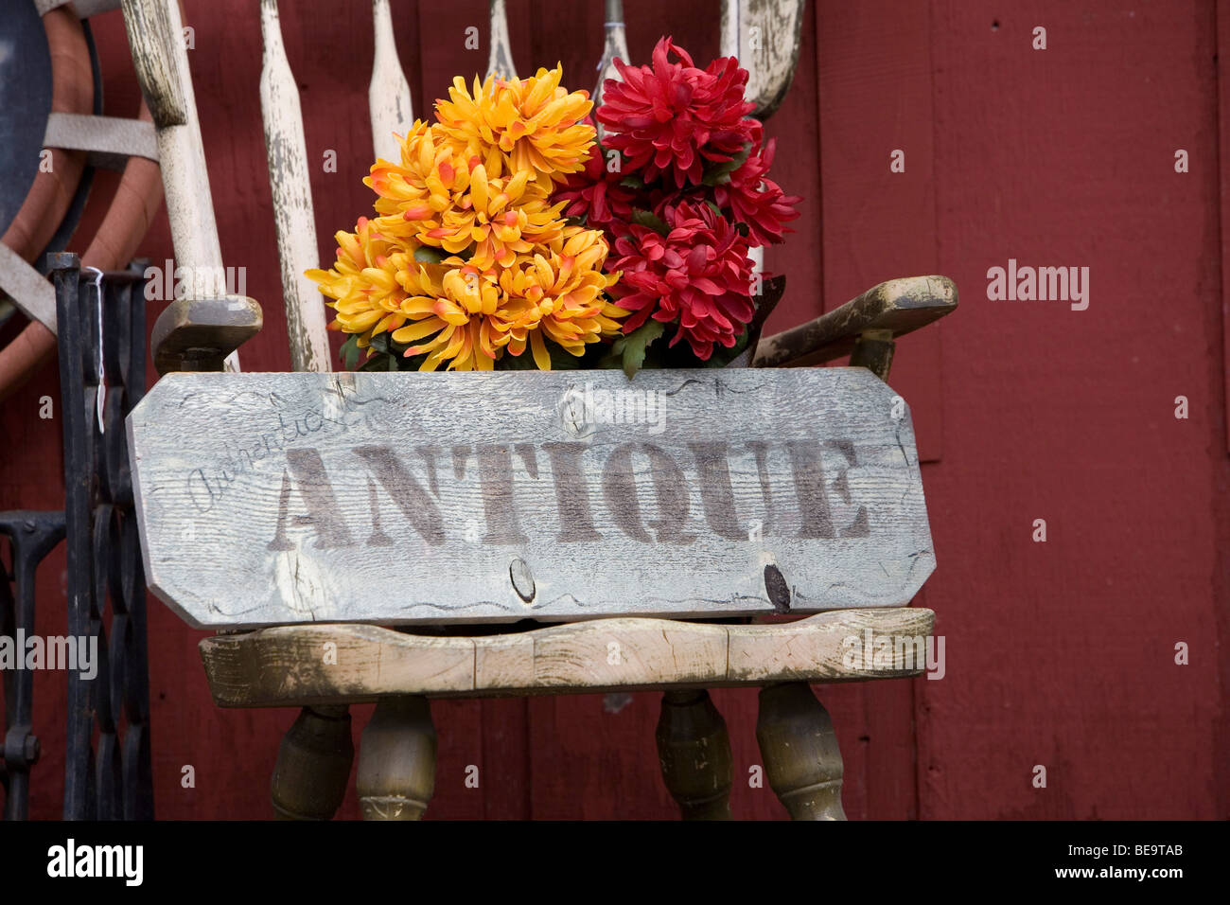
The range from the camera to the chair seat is 4 ft.
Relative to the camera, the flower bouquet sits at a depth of 4 ft.
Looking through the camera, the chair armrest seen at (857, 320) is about 4 ft away.
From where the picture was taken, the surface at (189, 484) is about 4 ft away.
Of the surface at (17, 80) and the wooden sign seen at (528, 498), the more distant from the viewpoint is the surface at (17, 80).
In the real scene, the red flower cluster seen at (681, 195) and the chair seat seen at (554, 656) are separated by 1 ft, point to point.
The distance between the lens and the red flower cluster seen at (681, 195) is 4 ft.
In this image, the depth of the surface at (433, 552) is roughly 4 ft.
